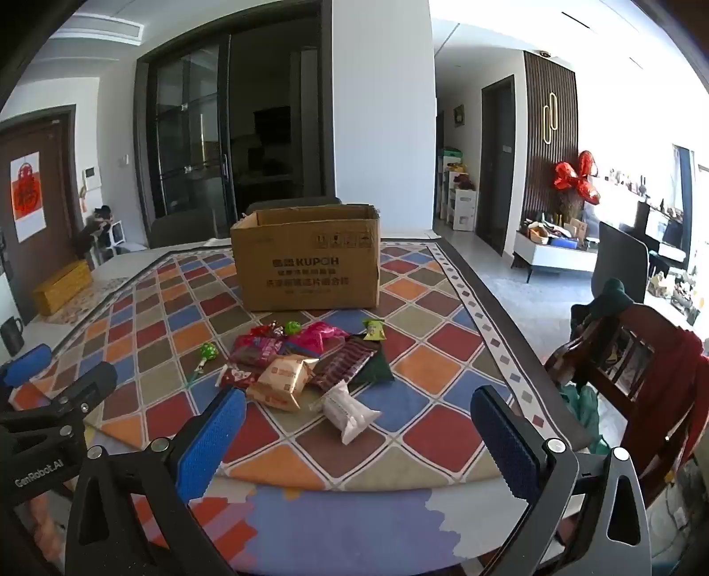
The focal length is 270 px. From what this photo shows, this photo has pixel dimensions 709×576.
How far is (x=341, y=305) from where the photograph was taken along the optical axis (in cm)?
44.8

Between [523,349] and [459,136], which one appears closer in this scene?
[523,349]

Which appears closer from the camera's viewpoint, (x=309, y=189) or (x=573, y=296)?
(x=309, y=189)

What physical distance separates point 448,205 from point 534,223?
71.83 inches

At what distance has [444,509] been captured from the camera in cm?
17.4

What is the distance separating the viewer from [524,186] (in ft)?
6.777

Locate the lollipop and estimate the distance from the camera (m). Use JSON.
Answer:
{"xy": [205, 355], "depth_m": 0.333}

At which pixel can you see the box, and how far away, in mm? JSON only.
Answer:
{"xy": [308, 257], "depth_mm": 402}

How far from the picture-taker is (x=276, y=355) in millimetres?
343

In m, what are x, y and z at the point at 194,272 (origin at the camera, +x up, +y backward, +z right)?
(0.087, -0.633, -0.439)

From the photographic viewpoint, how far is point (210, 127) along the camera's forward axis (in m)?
1.379

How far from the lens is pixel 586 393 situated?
380mm

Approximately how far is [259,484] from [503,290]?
2270mm

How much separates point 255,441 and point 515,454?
0.812 ft

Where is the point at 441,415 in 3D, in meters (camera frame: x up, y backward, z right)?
(-0.116, -0.264, 0.087)

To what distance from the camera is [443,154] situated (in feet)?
11.589

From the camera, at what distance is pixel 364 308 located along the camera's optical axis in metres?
0.458

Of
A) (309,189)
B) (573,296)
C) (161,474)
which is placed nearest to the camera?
(161,474)

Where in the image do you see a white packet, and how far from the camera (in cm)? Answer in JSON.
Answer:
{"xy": [348, 410], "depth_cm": 24.9}

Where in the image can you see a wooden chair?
[638, 355]

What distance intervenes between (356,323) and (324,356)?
0.286 ft
